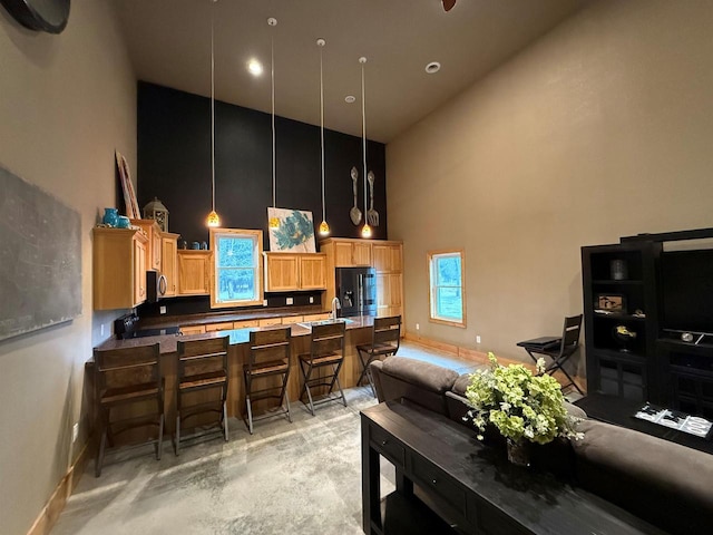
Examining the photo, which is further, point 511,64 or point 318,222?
point 318,222

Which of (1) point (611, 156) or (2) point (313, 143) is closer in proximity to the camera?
(1) point (611, 156)

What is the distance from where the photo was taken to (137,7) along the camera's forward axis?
147 inches

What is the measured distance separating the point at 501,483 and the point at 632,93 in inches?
184

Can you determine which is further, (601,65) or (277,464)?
(601,65)

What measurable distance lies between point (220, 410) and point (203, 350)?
82cm

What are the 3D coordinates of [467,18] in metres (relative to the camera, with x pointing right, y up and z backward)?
(1.50, 3.36, -4.07)

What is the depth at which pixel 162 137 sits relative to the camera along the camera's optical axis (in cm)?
530

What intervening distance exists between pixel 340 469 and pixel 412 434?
1.26 metres

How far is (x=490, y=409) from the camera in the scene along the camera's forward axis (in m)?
1.30

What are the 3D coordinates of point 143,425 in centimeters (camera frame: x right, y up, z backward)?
(-203, -150, -287)

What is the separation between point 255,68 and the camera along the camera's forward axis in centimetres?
494

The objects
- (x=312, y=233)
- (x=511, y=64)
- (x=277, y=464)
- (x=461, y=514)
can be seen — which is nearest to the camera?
(x=461, y=514)

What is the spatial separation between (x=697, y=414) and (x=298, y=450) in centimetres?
366

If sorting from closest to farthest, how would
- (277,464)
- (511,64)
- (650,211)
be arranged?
(277,464) < (650,211) < (511,64)

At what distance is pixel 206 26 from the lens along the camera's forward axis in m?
4.07

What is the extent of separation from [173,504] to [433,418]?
195 cm

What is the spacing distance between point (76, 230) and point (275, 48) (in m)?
3.78

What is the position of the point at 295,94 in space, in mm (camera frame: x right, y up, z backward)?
(-1135, 3238, -5633)

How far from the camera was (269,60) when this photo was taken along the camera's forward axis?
4.78 meters

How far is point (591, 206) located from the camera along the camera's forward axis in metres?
3.98

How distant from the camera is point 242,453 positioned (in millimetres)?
2709

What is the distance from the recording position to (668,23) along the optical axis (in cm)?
331
